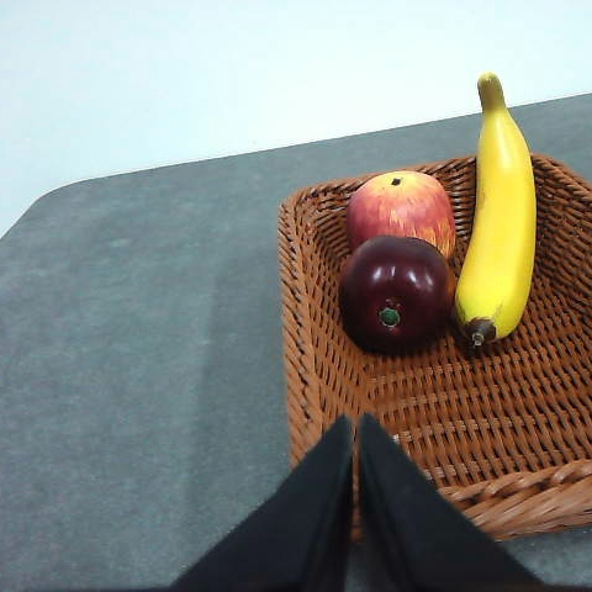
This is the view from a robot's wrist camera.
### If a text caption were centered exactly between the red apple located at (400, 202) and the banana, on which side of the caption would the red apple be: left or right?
Left

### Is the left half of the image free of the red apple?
Yes

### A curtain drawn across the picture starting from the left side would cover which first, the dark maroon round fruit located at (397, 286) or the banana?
The dark maroon round fruit

